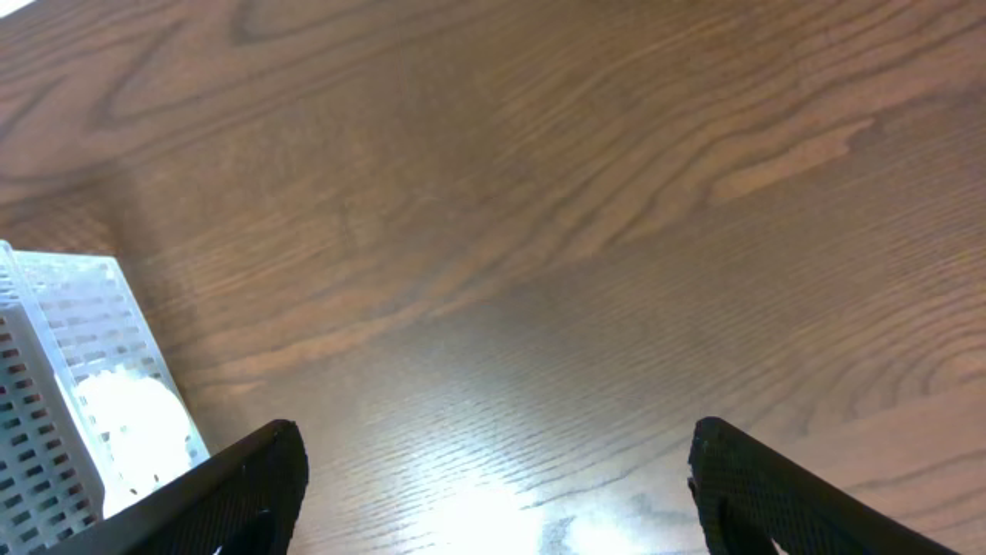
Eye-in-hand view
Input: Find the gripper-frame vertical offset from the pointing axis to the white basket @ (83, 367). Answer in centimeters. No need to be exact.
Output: 12 cm down.
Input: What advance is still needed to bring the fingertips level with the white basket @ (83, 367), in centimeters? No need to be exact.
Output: About 20 cm.
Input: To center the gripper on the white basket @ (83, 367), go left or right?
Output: Left.
